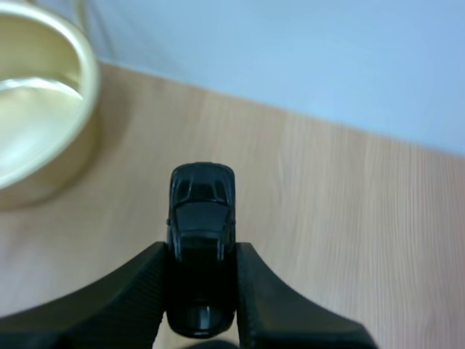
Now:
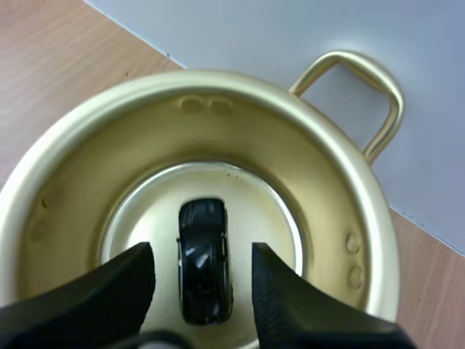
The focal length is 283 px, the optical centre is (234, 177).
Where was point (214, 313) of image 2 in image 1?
moved
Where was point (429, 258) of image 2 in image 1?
[197, 89]
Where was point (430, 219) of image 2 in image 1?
[186, 62]
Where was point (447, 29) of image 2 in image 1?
out of view
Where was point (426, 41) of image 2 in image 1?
out of view
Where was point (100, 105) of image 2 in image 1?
out of view
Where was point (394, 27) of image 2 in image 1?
out of view
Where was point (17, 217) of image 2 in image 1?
out of view
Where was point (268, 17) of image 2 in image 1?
out of view
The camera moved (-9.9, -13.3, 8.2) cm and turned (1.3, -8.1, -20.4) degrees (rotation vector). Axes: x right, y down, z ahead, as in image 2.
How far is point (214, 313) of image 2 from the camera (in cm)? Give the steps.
Same point in image 1: it moved, so can't triangulate
Depth ≈ 14.5 cm
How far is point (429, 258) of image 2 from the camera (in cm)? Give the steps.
Same point in image 1: (197, 89)
Lens distortion: small
Without the rotation = (197, 89) rotated by (-1.3, 8.1, 20.4) degrees = (268, 96)
Disparity in y = 96 - 258 = -162 px
Pixels from centre = 96 - 177 = -81 px
Depth = (focal length × move down - pixels from centre × move ahead) / disparity = (283 × (-13.3) - (-81) × 8.2) / (-162) = (-3763.9 - (-664.2)) / (-162) = -3099.7 / (-162) = 19.1 cm
